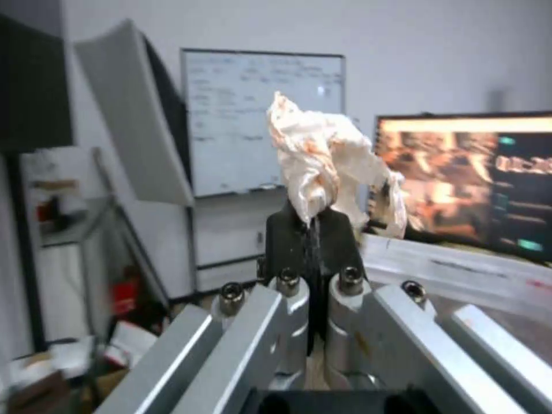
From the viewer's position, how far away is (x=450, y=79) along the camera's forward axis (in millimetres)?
3303

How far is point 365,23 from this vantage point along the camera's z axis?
2941 mm

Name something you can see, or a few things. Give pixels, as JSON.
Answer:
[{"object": "stained tissue", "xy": [323, 163]}]

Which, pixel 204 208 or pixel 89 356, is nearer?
pixel 89 356

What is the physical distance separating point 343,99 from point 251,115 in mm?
1049

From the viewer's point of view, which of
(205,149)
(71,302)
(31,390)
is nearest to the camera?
(31,390)

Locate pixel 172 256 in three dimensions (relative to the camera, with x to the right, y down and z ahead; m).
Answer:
(-1.017, 0.361, 2.766)

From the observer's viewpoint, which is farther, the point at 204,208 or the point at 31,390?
the point at 204,208

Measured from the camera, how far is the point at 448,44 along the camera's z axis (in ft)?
10.516

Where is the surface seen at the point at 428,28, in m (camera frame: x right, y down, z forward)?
(1.706, -1.496, 3.112)

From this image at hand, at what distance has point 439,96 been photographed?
10.853 feet

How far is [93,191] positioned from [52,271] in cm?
106.8

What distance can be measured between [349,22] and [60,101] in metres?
2.722

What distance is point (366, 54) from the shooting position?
300.9 centimetres

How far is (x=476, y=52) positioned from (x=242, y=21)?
278.8 cm

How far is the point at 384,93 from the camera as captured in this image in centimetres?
314.3

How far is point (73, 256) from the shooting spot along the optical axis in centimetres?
140.4

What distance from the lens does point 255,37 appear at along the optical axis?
270.3 cm
